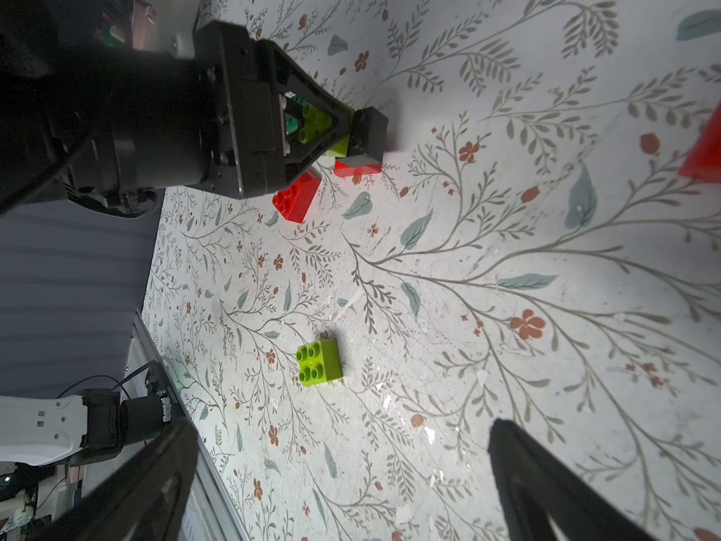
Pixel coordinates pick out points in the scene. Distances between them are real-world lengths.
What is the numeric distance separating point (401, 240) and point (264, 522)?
305 mm

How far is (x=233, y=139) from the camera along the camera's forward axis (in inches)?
5.37

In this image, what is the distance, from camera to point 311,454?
27.7 centimetres

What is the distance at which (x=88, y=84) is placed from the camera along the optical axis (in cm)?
11.1

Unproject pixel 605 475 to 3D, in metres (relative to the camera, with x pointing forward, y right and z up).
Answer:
(0.149, 0.115, -0.089)

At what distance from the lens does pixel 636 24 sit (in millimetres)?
154

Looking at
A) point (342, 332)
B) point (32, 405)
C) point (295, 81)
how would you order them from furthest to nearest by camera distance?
point (32, 405), point (342, 332), point (295, 81)

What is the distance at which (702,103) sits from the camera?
0.138m

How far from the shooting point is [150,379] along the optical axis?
1.798 feet

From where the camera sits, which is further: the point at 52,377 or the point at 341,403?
the point at 52,377

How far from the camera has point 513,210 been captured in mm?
183

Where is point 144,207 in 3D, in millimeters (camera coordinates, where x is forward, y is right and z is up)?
(151, -112, 30)

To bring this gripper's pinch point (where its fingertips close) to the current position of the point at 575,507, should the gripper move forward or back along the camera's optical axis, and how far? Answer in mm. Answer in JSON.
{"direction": "back", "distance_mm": 31}

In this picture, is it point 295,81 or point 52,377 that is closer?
point 295,81

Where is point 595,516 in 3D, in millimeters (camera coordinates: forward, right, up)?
(62, 45, -44)

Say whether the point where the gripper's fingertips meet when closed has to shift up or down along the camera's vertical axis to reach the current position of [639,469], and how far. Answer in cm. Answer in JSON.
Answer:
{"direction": "down", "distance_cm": 3.3}

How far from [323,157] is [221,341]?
26.7 centimetres

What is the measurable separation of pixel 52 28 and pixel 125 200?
6.3cm

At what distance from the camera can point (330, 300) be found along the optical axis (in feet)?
0.907

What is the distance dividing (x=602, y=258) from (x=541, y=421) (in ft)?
0.277

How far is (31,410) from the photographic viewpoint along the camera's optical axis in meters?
0.344

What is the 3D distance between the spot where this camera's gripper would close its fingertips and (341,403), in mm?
173

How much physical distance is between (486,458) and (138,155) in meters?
0.236

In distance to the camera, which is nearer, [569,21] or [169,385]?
[569,21]

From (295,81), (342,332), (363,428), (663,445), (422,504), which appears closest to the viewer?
(663,445)

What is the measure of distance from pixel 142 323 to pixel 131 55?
2.211ft

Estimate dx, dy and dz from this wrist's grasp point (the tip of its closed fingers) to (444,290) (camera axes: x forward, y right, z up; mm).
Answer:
(112, 60, 37)
